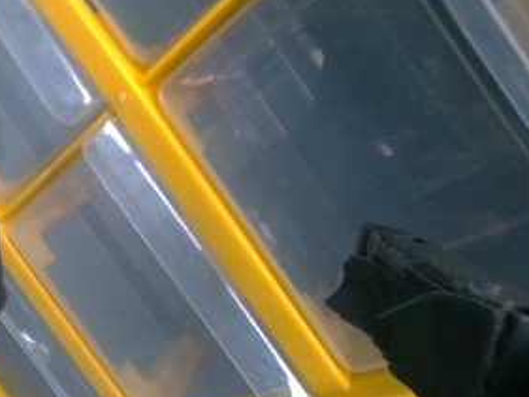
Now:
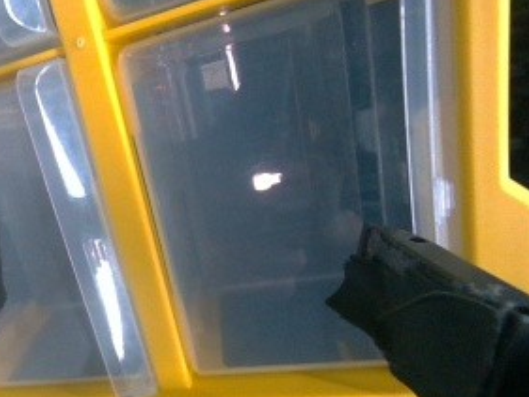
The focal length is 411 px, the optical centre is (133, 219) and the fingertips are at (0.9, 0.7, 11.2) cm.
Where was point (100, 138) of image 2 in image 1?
[168, 171]
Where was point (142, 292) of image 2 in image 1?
[260, 302]
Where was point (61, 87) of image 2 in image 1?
[118, 141]
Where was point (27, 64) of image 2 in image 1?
[91, 132]
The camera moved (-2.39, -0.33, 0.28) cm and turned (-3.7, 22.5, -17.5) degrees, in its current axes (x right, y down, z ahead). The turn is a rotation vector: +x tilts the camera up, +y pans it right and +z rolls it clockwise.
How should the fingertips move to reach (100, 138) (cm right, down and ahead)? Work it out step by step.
Same point in image 1: (168, 171)
Lens distortion: small
Corrected for the turn = (168, 171) rotated by (3.7, -22.5, 17.5) degrees = (23, 129)
Parallax in x = 23 - 100 = -77 px
Pixels from centre = 23 - 133 = -110 px
Depth = (focal length * move right - pixels from centre * move ahead) / parallax = (411 * (-2.39) - (-110) * 0.28) / (-77) = (-982.29 - (-30.8)) / (-77) = -951.49 / (-77) = 12.4 cm
Right of the camera = (x - centre x) * depth / focal length = (100 - 133) * 12.4 / 411 = -1.0 cm
Down from the camera = (y - centre y) * depth / focal length = (138 - 219) * 12.4 / 411 = -2.4 cm
Offset = (right, down, depth) - fingertips = (-1.0, -2.4, 12.4) - (0.9, 0.7, 11.2) = (-1.9, -3.1, 1.2) cm
Between the fingers? no
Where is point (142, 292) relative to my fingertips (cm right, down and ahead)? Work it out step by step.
Same point in image 1: (260, 302)
Lens distortion: small
Corrected for the turn = (260, 302) rotated by (3.7, -22.5, 17.5) degrees = (71, 281)
Parallax in x = 71 - 142 = -71 px
Pixels from centre = 71 - 133 = -62 px
Depth = (focal length * move right - pixels from centre * move ahead) / parallax = (411 * (-2.39) - (-62) * 0.28) / (-71) = (-982.29 - (-17.36)) / (-71) = -964.93 / (-71) = 13.6 cm
Right of the camera = (x - centre x) * depth / focal length = (142 - 133) * 13.6 / 411 = 0.3 cm
Down from the camera = (y - centre y) * depth / focal length = (292 - 219) * 13.6 / 411 = 2.4 cm
Offset = (right, down, depth) - fingertips = (0.3, 2.4, 13.6) - (0.9, 0.7, 11.2) = (-0.6, 1.7, 2.4) cm
Between the fingers? no
